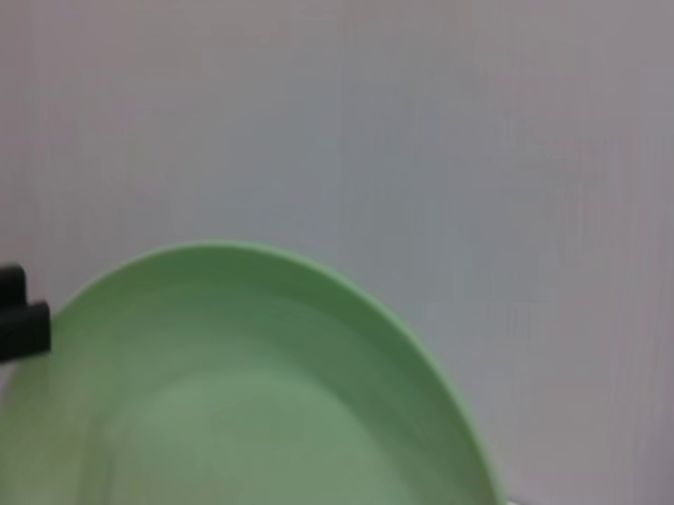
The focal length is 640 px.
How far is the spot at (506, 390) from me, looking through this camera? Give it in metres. 0.308 metres
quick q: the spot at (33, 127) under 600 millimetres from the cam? yes
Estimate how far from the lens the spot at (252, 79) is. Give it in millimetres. 327 millimetres
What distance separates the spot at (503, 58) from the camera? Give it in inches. 11.7 inches
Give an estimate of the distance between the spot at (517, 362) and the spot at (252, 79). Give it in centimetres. 19.3 centimetres
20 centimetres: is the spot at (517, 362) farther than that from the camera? yes
